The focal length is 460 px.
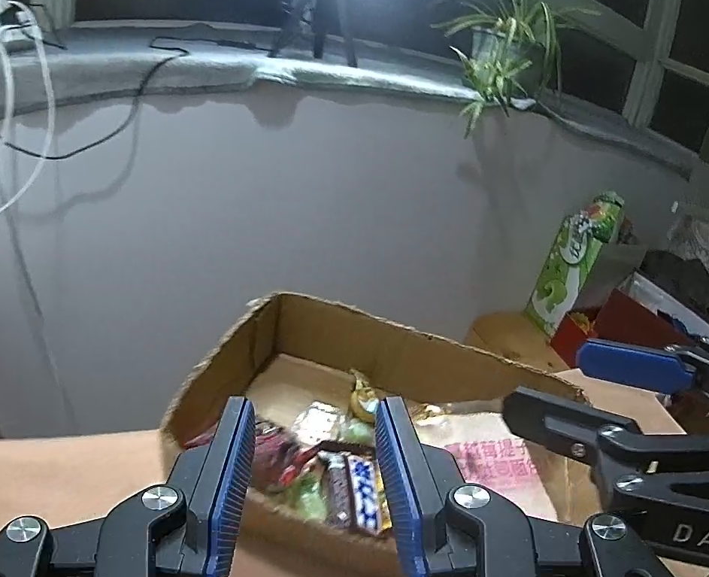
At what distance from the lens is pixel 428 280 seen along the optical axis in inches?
33.14

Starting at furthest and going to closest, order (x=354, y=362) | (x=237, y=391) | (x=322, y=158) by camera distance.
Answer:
(x=322, y=158), (x=354, y=362), (x=237, y=391)

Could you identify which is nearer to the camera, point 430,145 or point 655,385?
point 655,385

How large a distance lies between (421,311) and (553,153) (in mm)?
395

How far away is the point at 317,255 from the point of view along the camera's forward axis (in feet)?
2.372

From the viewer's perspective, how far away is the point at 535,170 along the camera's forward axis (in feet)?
2.589

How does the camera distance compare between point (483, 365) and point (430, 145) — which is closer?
point (483, 365)

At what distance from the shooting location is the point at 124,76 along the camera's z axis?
47.1 cm

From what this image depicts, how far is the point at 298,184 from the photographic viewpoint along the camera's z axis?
0.647 meters

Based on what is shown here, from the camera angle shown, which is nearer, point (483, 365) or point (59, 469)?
point (59, 469)

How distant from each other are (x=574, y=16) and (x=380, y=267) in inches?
57.67

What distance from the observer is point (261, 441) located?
9.88 inches

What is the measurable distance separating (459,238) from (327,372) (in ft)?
1.706

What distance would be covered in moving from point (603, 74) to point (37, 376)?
2217 mm

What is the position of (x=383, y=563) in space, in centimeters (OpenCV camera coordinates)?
(1.7, 13.8, 20.4)

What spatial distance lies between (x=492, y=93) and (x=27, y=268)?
0.712 meters

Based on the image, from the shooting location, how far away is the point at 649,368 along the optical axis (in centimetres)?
17.2

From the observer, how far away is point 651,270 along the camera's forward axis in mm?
932

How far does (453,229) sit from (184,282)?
1.510 ft

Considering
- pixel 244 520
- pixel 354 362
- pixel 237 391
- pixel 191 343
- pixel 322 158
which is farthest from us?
pixel 191 343

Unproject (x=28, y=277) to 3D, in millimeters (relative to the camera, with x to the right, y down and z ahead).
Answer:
(-480, -17, 560)

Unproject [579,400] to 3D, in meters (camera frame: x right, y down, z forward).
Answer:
(0.172, 0.084, 0.315)

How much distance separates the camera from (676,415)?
2.361ft
